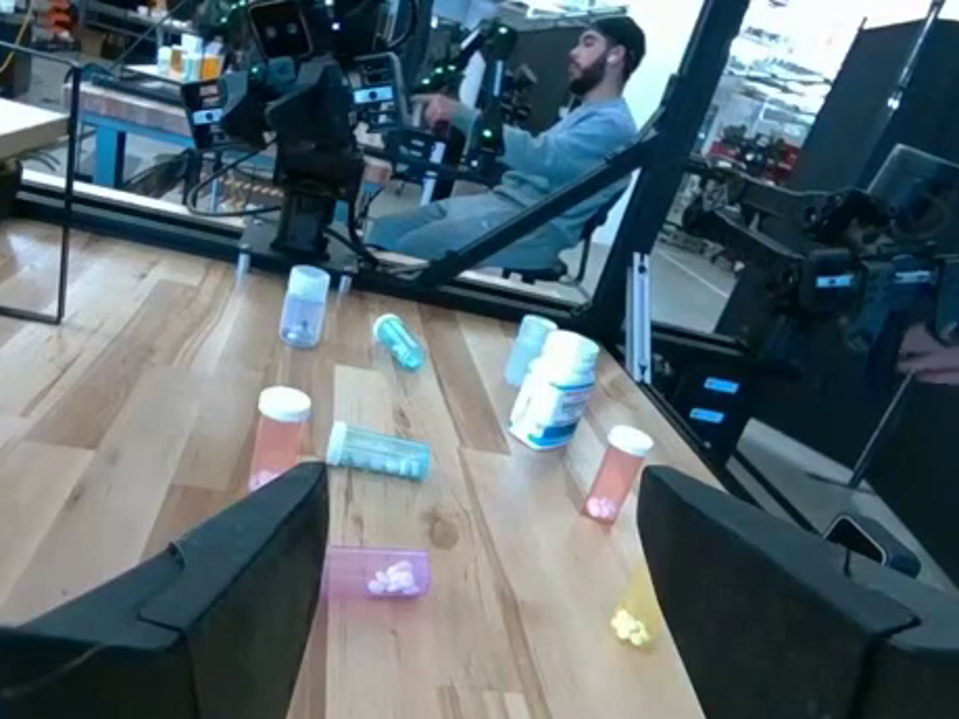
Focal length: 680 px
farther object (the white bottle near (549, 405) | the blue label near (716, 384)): blue label
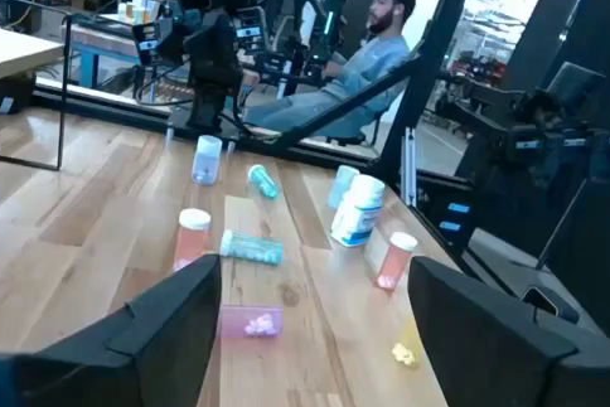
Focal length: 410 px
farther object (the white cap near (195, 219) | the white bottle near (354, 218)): white bottle
